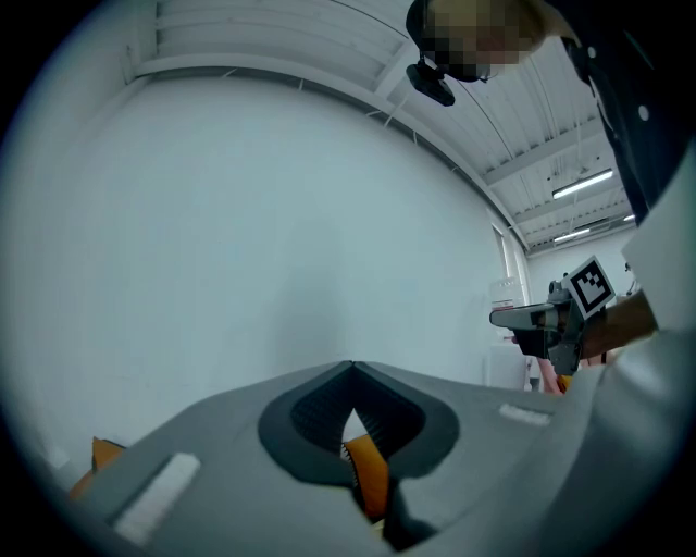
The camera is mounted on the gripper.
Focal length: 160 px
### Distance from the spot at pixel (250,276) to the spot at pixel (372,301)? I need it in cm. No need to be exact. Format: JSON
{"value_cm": 45}

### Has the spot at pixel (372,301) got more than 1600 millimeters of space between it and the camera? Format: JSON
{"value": false}

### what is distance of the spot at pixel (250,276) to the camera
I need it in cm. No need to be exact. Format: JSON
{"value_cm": 47}

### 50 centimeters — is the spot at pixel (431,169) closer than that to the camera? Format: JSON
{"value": false}

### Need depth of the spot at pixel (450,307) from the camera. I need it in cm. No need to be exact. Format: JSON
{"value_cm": 90}

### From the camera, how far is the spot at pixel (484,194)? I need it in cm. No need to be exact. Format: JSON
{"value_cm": 181}

